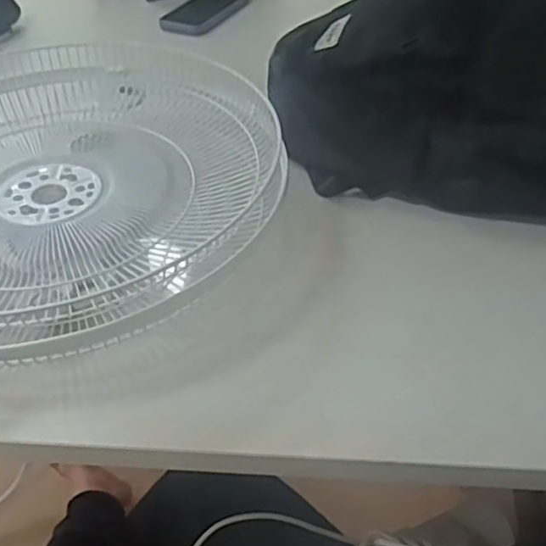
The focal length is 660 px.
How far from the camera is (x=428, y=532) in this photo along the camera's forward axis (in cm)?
62.6

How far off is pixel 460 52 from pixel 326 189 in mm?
177

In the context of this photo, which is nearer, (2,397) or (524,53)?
(2,397)

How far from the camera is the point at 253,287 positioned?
0.606 m

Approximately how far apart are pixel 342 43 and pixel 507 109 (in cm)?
18.8

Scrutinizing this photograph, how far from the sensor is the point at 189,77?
28.73 inches

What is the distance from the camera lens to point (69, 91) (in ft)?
2.539

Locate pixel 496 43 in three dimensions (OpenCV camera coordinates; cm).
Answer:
(21.0, -21.1, 67.3)

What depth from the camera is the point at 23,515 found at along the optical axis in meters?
1.185

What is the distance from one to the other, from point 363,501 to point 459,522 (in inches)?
3.84

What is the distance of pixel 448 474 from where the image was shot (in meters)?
0.486

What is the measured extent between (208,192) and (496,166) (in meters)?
0.279

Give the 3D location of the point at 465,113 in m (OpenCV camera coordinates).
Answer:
(0.182, -0.147, 0.669)

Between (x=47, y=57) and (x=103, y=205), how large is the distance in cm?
46.4

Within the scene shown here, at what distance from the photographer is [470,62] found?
66.9cm

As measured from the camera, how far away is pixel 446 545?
24.88 inches

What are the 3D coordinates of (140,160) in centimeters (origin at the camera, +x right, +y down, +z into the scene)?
(-13.1, -10.6, 66.9)

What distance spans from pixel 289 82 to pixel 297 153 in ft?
0.238

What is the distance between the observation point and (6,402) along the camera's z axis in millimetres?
515
